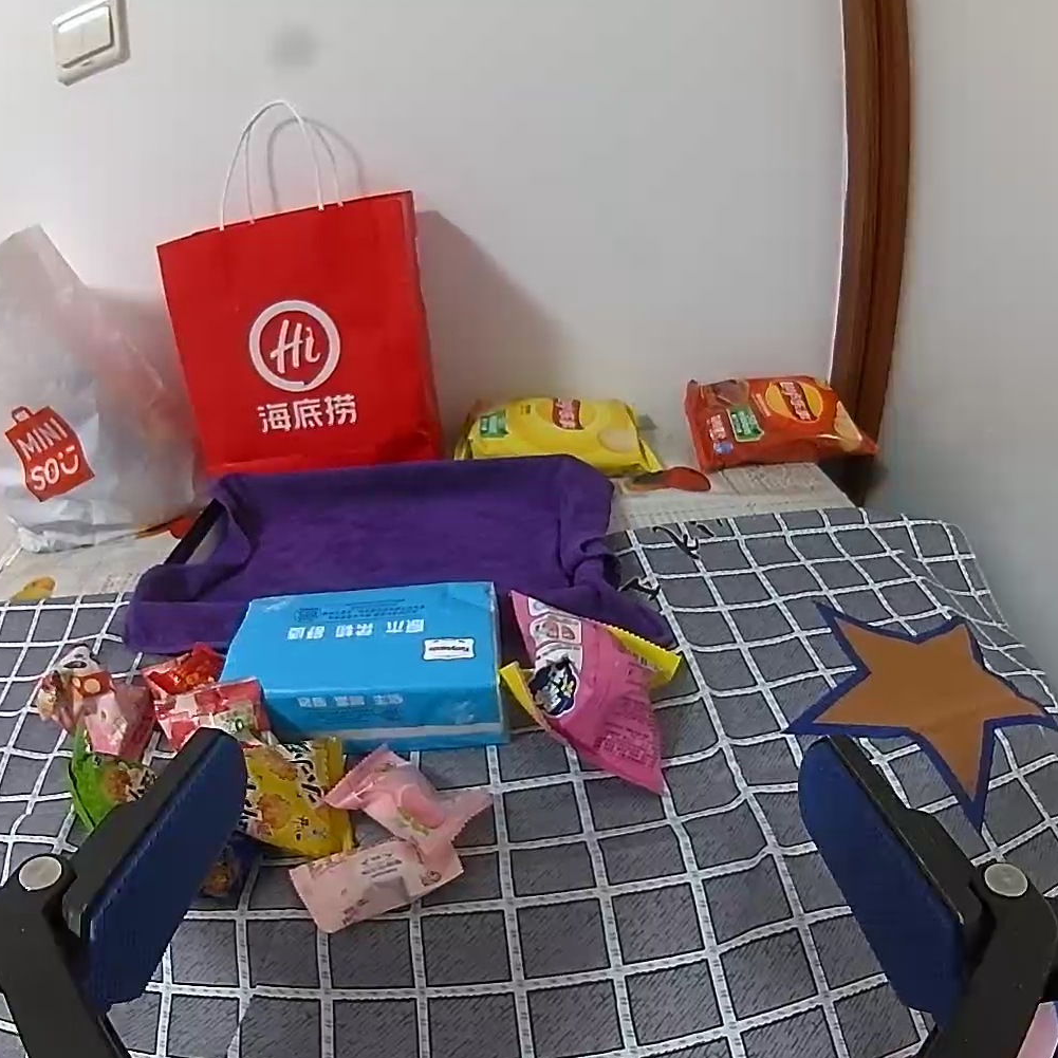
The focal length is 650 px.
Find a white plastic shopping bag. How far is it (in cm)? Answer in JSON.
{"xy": [73, 423], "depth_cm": 49.2}
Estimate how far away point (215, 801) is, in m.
0.09
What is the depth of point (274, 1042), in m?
0.20
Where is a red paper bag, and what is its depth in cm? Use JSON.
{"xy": [296, 314], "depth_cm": 51.5}
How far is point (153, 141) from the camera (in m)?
0.48
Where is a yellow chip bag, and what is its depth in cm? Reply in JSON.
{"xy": [601, 433], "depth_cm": 61.6}
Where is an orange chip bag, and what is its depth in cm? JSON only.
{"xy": [795, 419], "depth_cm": 62.3}
